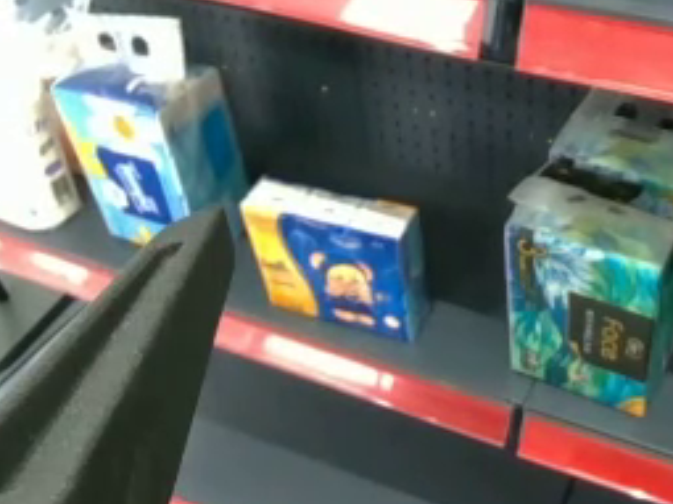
### What distance is pixel <415, 444> from the camera at?
Options: 167.2 cm | 111.1 cm
111.1 cm

### Range to pixel <27, 312>?
Options: 146.7 cm | 99.9 cm
146.7 cm

### Tell me the distance between the camera and pixel <328, 154>.
Options: 100.0 cm | 67.4 cm | 148.3 cm
100.0 cm

